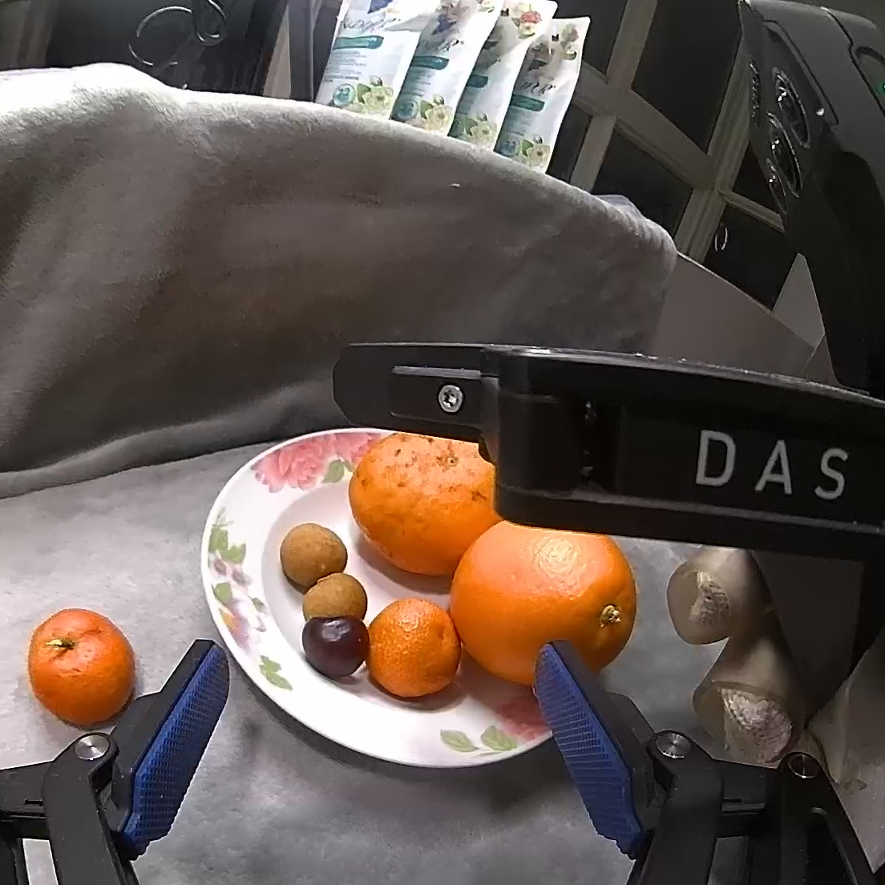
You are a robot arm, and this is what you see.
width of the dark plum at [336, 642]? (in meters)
0.023 meters

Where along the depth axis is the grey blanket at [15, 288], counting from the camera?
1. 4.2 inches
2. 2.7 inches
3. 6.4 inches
3. 6.4 inches

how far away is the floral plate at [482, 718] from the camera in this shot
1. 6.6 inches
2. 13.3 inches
1. 6.6 inches

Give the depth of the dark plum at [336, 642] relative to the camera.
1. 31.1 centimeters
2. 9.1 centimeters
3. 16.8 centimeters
3. 16.8 centimeters

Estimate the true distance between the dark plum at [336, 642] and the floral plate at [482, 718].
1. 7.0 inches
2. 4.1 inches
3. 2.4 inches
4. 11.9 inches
3. 2.4 inches

